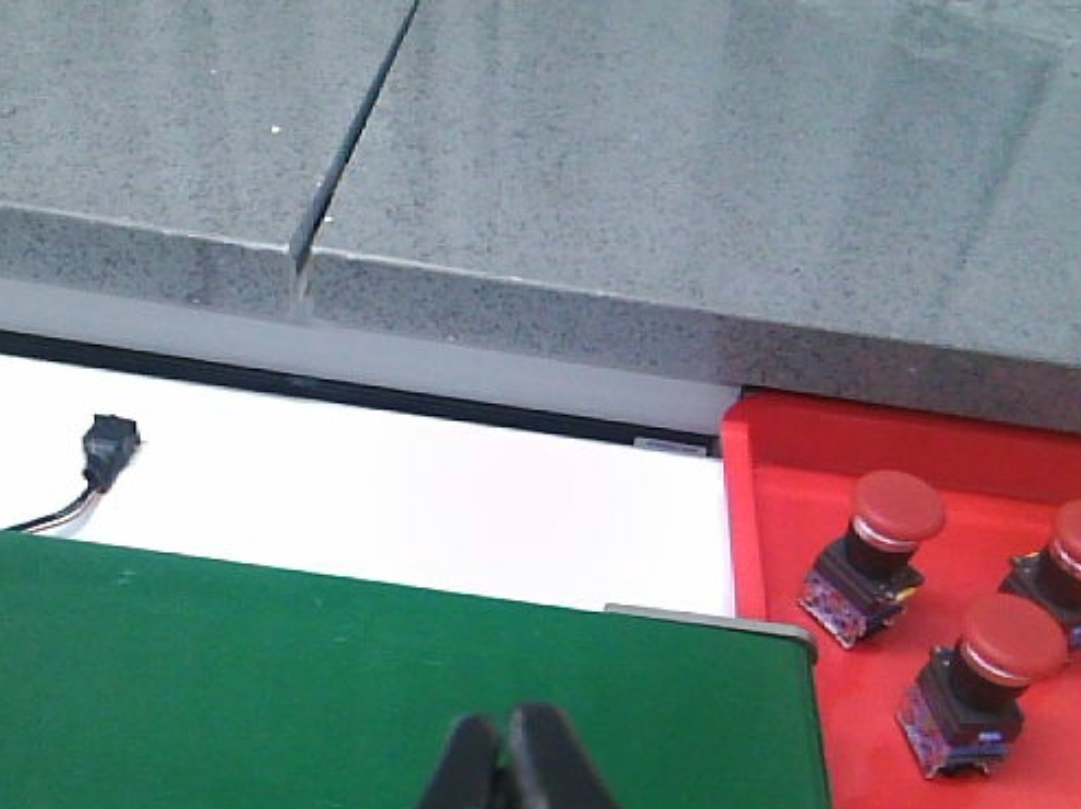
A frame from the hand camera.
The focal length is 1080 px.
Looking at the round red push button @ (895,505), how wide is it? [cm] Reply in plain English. The real-world width of the round red push button @ (895,505) is close to 3.4cm.
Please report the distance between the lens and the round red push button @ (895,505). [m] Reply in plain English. From the viewpoint of this photo, the round red push button @ (895,505) is 0.438m away.
